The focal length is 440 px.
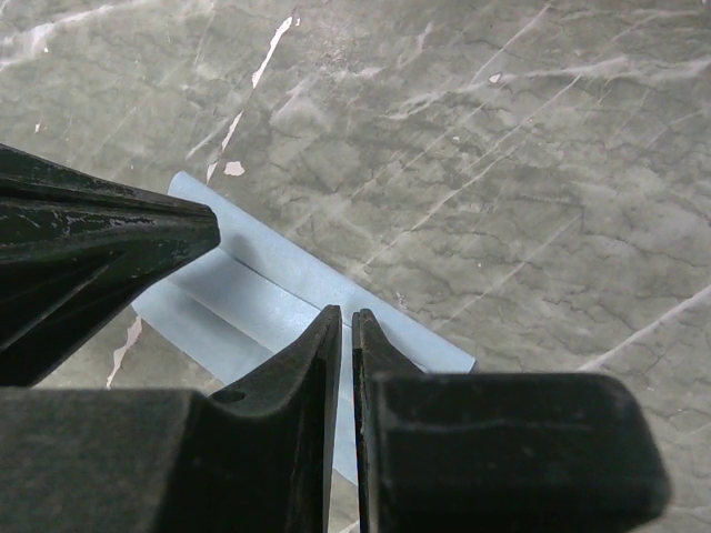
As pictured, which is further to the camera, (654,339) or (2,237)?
(654,339)

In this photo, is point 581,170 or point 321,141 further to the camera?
point 321,141

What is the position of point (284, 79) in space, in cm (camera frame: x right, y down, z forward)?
(-3.1, -7.3, 17.3)

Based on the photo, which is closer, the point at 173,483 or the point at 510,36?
the point at 173,483

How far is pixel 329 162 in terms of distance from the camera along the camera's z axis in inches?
6.63

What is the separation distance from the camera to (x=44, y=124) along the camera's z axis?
0.660 ft

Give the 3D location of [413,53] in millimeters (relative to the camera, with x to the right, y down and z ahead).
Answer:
(18, -77, 161)

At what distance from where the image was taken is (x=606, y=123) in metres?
0.145

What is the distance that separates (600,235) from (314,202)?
0.102m

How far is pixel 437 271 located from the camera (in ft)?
0.520

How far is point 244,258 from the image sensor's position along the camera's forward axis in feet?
0.573

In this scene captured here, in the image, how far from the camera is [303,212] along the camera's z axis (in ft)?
0.560

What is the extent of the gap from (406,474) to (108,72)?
221 mm

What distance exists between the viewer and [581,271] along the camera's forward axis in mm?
147

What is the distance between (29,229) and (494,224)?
134 millimetres

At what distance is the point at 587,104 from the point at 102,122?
0.650 feet

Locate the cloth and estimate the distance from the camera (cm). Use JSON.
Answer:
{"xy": [256, 295], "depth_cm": 17.4}

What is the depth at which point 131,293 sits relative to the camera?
14.1cm
